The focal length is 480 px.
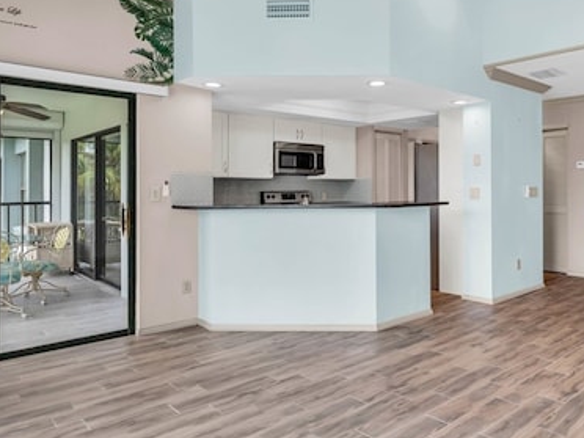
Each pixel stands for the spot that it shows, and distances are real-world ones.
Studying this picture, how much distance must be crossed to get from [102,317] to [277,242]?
1643mm

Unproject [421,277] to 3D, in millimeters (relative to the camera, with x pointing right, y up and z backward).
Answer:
(1200, -531, -4282)

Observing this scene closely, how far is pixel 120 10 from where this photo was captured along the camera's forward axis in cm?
394

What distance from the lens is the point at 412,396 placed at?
8.87 ft

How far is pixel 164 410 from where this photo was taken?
279cm

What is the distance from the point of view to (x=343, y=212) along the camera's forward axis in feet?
13.0

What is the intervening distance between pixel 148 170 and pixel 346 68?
1.83m

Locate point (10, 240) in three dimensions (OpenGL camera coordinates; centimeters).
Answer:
(-209, -15, -405)

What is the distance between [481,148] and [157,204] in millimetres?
3093

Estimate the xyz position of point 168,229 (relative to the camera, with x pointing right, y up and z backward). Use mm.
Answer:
(-1001, -77, -4254)

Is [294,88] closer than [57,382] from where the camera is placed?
No

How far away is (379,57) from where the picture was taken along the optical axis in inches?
136

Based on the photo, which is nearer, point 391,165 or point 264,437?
point 264,437

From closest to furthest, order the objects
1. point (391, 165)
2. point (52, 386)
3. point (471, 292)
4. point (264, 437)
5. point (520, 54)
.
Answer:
point (264, 437) → point (52, 386) → point (520, 54) → point (471, 292) → point (391, 165)

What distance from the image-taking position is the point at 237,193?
20.5 feet

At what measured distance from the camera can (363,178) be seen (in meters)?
6.85

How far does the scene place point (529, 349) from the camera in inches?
130

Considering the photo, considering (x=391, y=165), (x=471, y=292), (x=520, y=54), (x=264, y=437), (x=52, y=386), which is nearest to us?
(x=264, y=437)

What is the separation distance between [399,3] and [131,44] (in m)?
2.16

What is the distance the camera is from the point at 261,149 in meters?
6.00

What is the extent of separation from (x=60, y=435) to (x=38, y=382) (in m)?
0.85

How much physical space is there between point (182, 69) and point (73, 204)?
155 centimetres

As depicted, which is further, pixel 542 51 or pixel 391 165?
pixel 391 165
